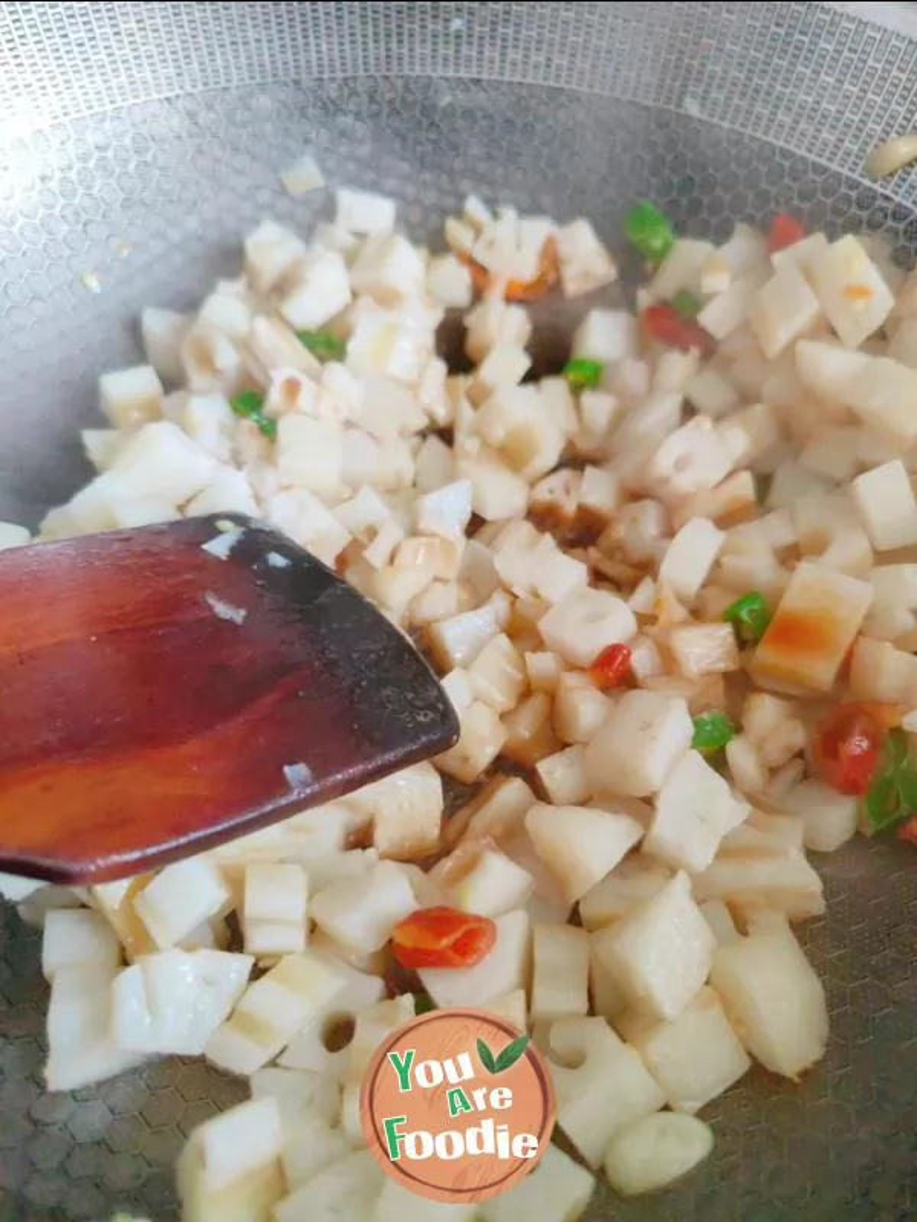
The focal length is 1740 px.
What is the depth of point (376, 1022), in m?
0.30
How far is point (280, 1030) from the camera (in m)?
0.29
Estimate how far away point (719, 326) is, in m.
0.37
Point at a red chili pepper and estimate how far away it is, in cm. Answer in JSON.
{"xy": [442, 938], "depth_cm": 30.0}
